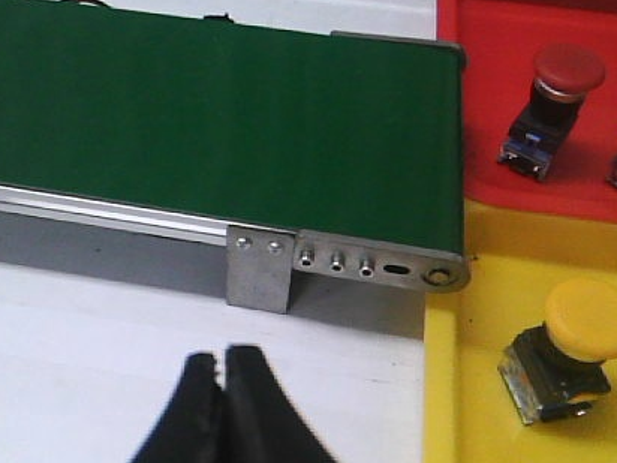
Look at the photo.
estimated depth of the belt bracket:
37.2 cm
required lateral move for the belt bracket:
right
